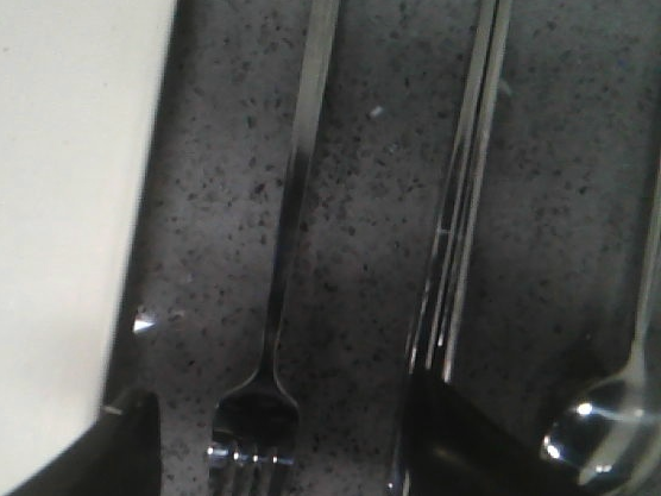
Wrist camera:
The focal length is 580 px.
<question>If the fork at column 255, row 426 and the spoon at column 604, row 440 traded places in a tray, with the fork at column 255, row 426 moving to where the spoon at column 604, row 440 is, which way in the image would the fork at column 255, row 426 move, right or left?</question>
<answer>Right.</answer>
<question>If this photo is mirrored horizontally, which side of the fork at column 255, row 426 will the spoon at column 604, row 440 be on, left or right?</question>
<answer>Left.</answer>
